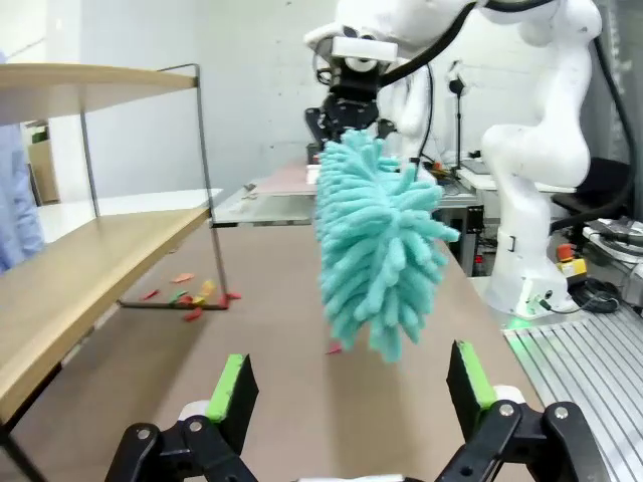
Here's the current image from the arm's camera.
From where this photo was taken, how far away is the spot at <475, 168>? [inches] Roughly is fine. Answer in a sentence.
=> The camera sees the spot at <475, 168> at a depth of 83 inches.
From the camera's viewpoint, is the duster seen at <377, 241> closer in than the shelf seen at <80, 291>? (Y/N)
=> Y
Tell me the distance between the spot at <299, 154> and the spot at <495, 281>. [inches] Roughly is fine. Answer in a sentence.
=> The direct distance between the spot at <299, 154> and the spot at <495, 281> works out to 108 inches.
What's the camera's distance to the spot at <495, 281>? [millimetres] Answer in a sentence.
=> From where the picture was taken, the spot at <495, 281> is about 734 millimetres away.
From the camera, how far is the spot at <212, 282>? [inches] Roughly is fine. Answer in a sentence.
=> The range from the camera to the spot at <212, 282> is 24 inches.
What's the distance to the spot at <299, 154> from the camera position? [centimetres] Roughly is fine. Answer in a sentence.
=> The spot at <299, 154> appears at a camera distance of 320 centimetres.
